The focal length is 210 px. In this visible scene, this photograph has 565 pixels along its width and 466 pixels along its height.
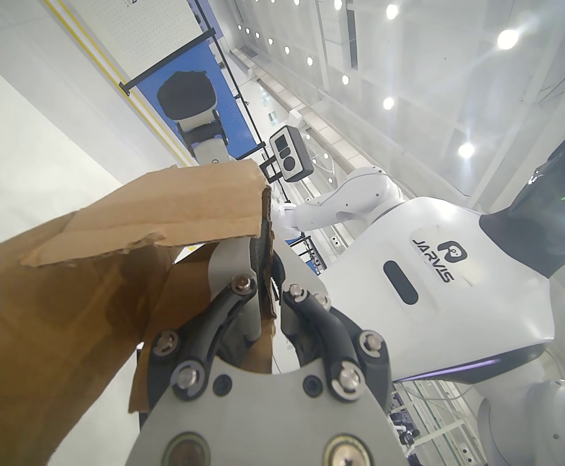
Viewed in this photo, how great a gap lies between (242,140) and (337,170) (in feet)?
12.203

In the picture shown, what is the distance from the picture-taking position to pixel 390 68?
12.618 ft

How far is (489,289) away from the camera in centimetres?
24.3

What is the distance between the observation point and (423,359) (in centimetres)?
27.5

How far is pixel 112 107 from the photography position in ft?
6.323

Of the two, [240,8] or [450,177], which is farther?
[240,8]

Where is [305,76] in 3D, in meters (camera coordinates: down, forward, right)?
(-4.480, 5.739, 0.981)

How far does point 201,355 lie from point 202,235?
0.124ft

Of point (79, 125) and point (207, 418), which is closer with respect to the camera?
point (207, 418)

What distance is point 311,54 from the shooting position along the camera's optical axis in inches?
198.28

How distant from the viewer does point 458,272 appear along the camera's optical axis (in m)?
0.260

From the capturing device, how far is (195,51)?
6.963ft

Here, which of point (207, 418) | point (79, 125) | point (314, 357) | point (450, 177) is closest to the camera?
point (207, 418)

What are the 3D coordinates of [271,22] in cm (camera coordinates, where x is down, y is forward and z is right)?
(-575.3, 532.3, 4.0)

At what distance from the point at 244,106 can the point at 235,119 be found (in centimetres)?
19.8

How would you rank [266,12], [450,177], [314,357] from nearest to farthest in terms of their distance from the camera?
[314,357]
[450,177]
[266,12]

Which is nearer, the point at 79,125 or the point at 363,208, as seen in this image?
the point at 363,208

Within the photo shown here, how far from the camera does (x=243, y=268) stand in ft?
0.340

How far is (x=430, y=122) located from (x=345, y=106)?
7.098 ft

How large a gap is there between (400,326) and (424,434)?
21.558 feet

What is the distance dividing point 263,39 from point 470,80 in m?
5.593

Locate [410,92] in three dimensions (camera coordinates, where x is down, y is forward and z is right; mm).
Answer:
(-2737, 3818, 2677)

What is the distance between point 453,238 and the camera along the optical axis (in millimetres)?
286
